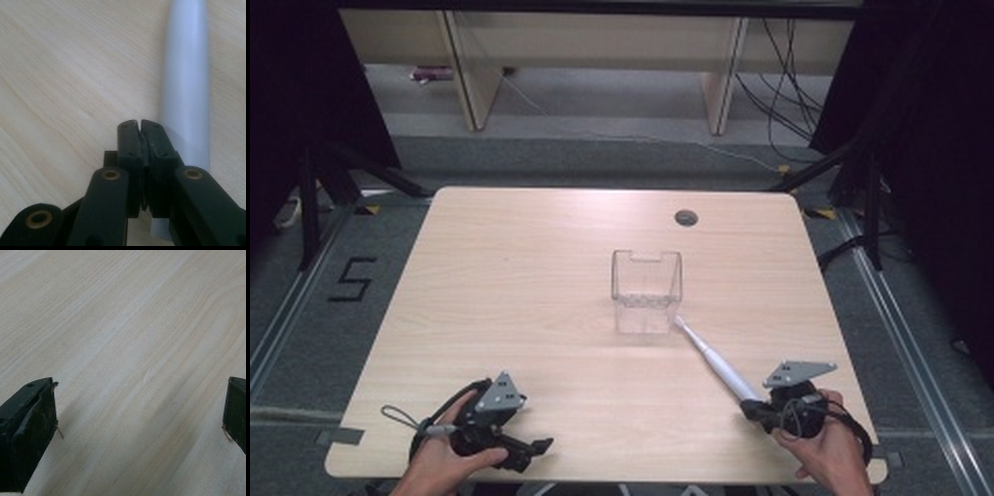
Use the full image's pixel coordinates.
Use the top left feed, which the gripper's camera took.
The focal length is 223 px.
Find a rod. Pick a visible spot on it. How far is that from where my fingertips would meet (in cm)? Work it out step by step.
Where the fingertips would meet: pixel (134, 140), depth ~ 11.2 cm
Rod: pixel (186, 77), depth ~ 12.6 cm
Ahead = object depth - fingertip depth = 12.6 - 11.2 = 1.4 cm
Right of the fingertips ~ 3.1 cm
Down from the fingertips ~ -3.5 cm
Distance = sqrt(ahead**2 + right**2 + down**2) = sqrt(1.4**2 + 3.1**2 + (-3.5)**2) = 4.9 cm
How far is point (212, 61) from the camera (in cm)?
14.4
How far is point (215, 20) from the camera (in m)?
0.153
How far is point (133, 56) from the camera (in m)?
0.149
